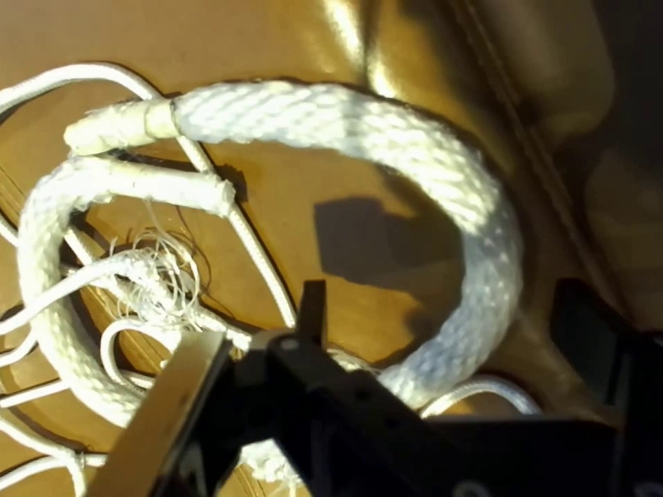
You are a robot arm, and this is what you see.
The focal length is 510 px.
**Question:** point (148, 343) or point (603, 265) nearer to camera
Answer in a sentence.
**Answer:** Point (603, 265) is nearer the lens.

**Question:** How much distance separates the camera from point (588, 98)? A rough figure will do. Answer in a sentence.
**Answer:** Point (588, 98) sits about 0.15m away.

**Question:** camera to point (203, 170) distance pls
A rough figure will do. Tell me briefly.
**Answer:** Around 0.21m.

